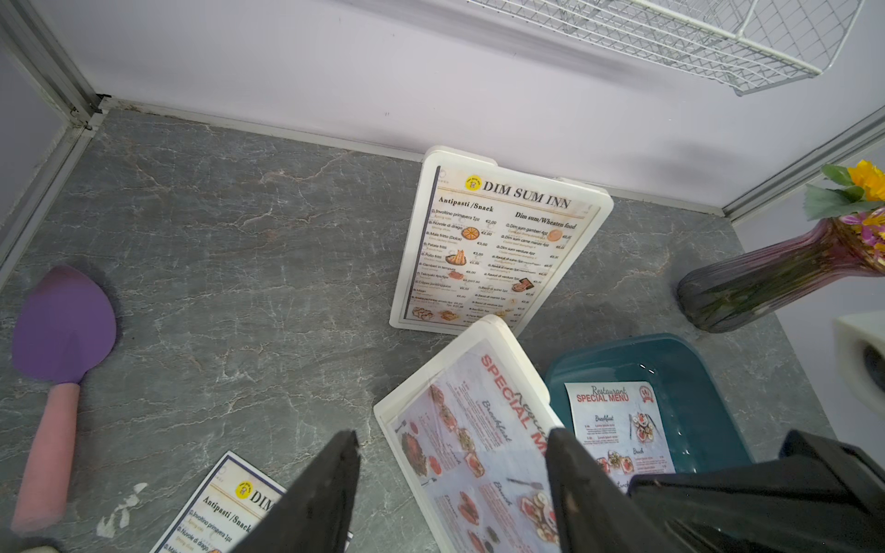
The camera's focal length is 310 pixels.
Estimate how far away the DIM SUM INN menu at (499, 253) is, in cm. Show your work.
Actual size ≈ 16.9 cm
Opposite edges: (407, 234), (569, 268)
Size in the image = √((569 - 407)² + (268 - 234)²) = 166 px
Depth = focal length · actual size / size in the image = 310 · 16.9 / 166 = 31.6 cm
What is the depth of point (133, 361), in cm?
30.3
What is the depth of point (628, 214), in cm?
60.5
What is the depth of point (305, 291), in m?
0.376
